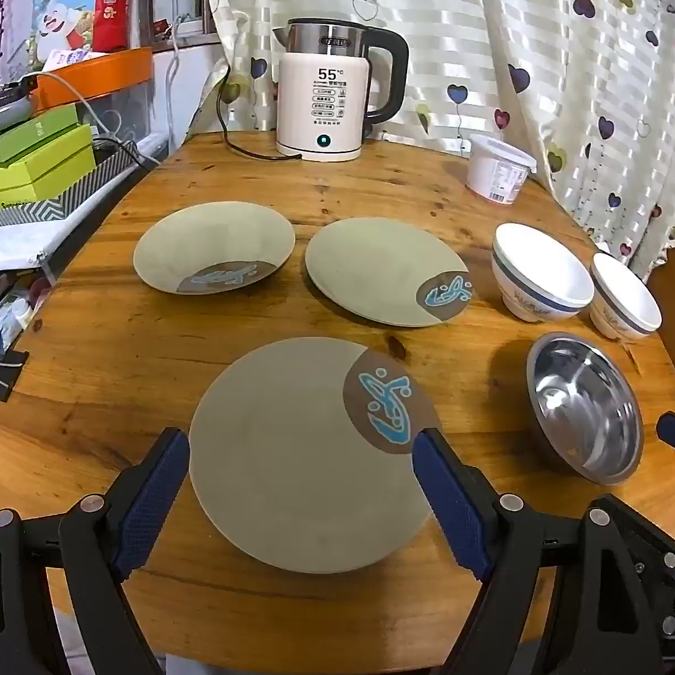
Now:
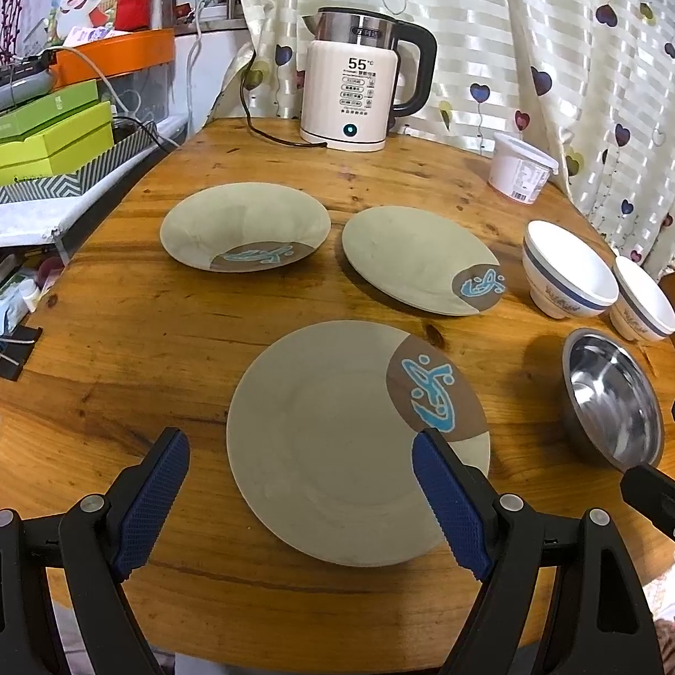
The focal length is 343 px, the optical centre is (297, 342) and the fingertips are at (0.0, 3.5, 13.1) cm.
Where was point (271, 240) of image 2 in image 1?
[237, 260]
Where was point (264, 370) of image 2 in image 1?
[224, 389]
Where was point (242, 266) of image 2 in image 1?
[207, 288]
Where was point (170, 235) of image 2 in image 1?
[142, 260]
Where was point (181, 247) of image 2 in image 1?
[152, 271]
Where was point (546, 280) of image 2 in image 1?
[514, 285]
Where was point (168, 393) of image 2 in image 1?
[139, 412]
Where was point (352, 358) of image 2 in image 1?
[309, 375]
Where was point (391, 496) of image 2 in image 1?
[346, 507]
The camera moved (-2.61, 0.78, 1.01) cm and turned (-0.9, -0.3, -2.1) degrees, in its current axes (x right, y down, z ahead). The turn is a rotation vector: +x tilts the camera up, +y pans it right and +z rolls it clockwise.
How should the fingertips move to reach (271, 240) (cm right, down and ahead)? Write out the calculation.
In image 1: (237, 260)
Lens distortion: small
Corrected for the turn = (237, 260) rotated by (0.9, 0.3, 2.1) degrees = (242, 252)
Parallax in x = 242 − 271 = -29 px
Pixels from centre = 242 − 297 = -55 px
Depth = (focal length × move right − pixels from centre × move ahead) / parallax = (343 × (-2.61) − (-55) × 1.01) / (-29) = (-895.23 − (-55.55)) / (-29) = -839.68 / (-29) = 29.0 cm
Right of the camera ≈ -2.3 cm
Down from the camera ≈ -8.9 cm
Offset = (right, down, depth) − fingertips = (-2.3, -8.9, 29.0) − (0.0, 3.5, 13.1) = (-2.3, -12.4, 15.9) cm
Between the fingers? no
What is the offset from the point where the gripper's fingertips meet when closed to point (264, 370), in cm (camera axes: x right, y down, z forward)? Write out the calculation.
In image 1: (224, 389)
Lens distortion: small
Corrected for the turn = (224, 389) rotated by (0.9, 0.3, 2.1) degrees = (224, 381)
Parallax in x = 224 − 264 = -40 px
Pixels from centre = 224 − 297 = -73 px
Depth = (focal length × move right − pixels from centre × move ahead) / parallax = (343 × (-2.61) − (-73) × 1.01) / (-40) = (-895.23 − (-73.73)) / (-40) = -821.5 / (-40) = 20.5 cm
Right of the camera = (x − centre x) × depth / focal length = (264 − 297) × 20.5 / 343 = -2.0 cm
Down from the camera = (y − centre y) × depth / focal length = (370 − 342) × 20.5 / 343 = 1.7 cm
Offset = (right, down, depth) − fingertips = (-2.0, 1.7, 20.5) − (0.0, 3.5, 13.1) = (-2.0, -1.8, 7.4) cm
Between the fingers? no
